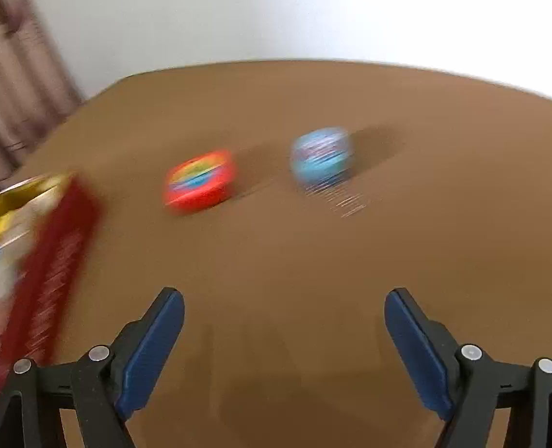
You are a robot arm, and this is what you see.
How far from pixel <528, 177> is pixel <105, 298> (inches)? ~12.4 inches
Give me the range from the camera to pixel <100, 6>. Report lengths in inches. ~15.9 inches
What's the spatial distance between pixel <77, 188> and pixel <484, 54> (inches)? ~16.6 inches
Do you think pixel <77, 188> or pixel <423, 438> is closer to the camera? pixel <423, 438>
